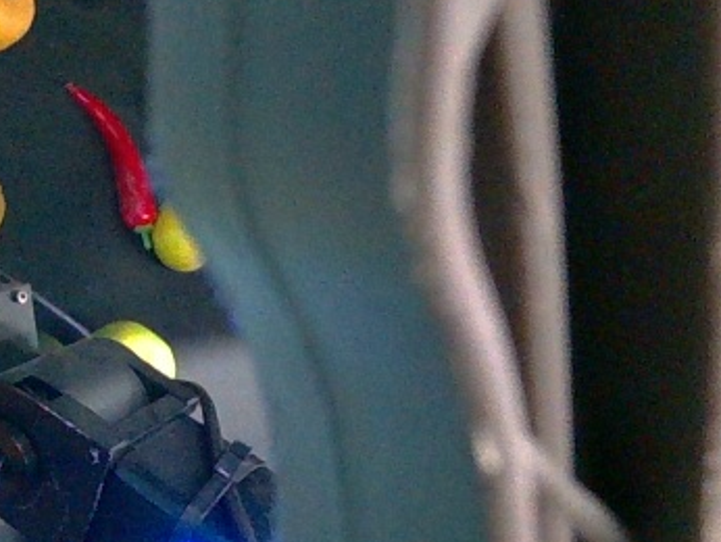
Operator: Estimate the camera's range to point [165, 403]. Use cm. Roughly is fine. Leave out the unit.
Robot: 34
Operator: Depth reading at point [151, 230], in cm? Roughly is fine. Leave out the unit.
Robot: 73
Operator: Kindly provide the distance between point [111, 395] and point [165, 403]. Use cm. Roughly is fine. Leave out the unit.
Robot: 2
Operator: Who is nearer to the camera, point [121, 434] or point [86, 217]?
Robot: point [121, 434]
Operator: Estimate the camera's range to point [3, 411]. Use cm. Roughly is fine. Leave out the unit.
Robot: 31
